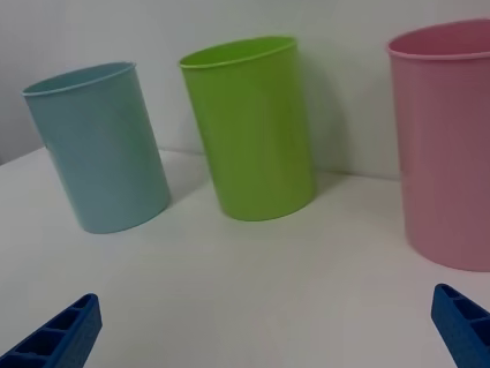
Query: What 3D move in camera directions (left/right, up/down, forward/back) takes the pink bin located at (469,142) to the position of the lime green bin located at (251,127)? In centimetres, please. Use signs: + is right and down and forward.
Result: [-18.6, -3.0, +16.9]
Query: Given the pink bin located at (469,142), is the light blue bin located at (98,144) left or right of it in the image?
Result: left
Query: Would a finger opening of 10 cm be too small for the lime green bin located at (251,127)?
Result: Yes.
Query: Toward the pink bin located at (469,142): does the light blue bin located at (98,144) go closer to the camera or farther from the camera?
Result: closer
